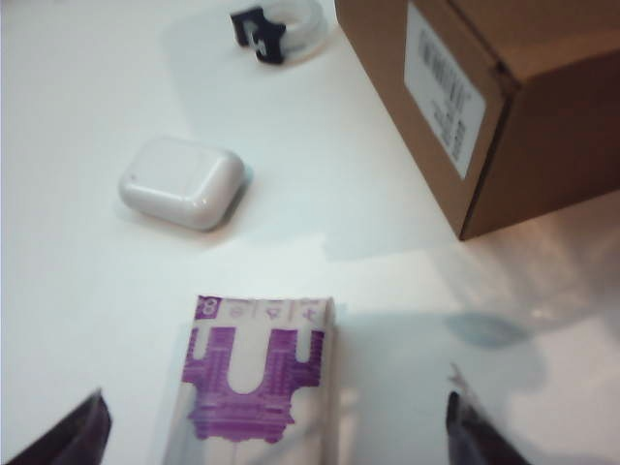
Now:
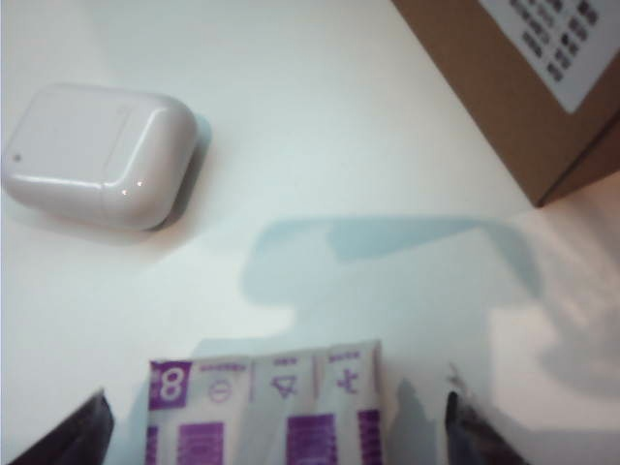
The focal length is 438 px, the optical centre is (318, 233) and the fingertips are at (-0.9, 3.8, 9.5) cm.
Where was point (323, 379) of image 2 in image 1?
[295, 312]
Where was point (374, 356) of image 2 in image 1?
[327, 304]
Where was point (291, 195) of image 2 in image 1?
[299, 217]
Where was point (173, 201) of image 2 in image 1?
[223, 214]
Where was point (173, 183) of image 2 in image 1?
[225, 203]
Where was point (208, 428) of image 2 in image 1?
[227, 330]
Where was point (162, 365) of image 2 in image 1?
[205, 297]
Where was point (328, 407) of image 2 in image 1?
[296, 326]
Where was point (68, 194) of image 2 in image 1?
[161, 201]
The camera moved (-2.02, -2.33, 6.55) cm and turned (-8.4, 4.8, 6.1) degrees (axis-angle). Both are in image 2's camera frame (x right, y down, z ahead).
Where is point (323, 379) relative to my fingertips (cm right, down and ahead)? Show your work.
Same point in image 1: (295, 312)
Lens distortion: small
Without the rotation = (295, 312) rotated by (8.4, -4.8, -6.1) degrees = (264, 251)
Shift in y = 251 - 379 = -128 px
Pixels from centre = 251 - 233 = 18 px
Depth = (focal length × move down - pixels from centre × move ahead) / shift = (438 × (-2.33) - 18 × 6.55) / (-128) = (-1020.54 - 117.9) / (-128) = -1138.44 / (-128) = 8.9 cm
Right of the camera = (x - centre x) × depth / focal length = (323 - 318) × 8.9 / 438 = 0.1 cm
Down from the camera = (y - centre y) × depth / focal length = (379 - 233) × 8.9 / 438 = 3.0 cm
Offset = (right, down, depth) - fingertips = (0.1, 3.0, 8.9) - (-0.9, 3.8, 9.5) = (1.0, -0.8, -0.6) cm
Would the fingertips close on that exact spot? maybe
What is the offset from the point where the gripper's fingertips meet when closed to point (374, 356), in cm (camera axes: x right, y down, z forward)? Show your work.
Same point in image 1: (327, 304)
Lens distortion: small
Without the rotation = (327, 304) rotated by (8.4, -4.8, -6.1) degrees = (294, 240)
Shift in y = 240 - 356 = -116 px
Pixels from centre = 240 - 233 = 7 px
Depth = (focal length × move down - pixels from centre × move ahead) / shift = (438 × (-2.33) - 7 × 6.55) / (-116) = (-1020.54 - 45.85) / (-116) = -1066.39 / (-116) = 9.2 cm
Right of the camera = (x - centre x) × depth / focal length = (374 - 318) × 9.2 / 438 = 1.2 cm
Down from the camera = (y - centre y) × depth / focal length = (356 - 233) × 9.2 / 438 = 2.6 cm
Offset = (right, down, depth) - fingertips = (1.2, 2.6, 9.2) - (-0.9, 3.8, 9.5) = (2.1, -1.2, -0.3) cm
Would the fingertips close on that exact spot? maybe
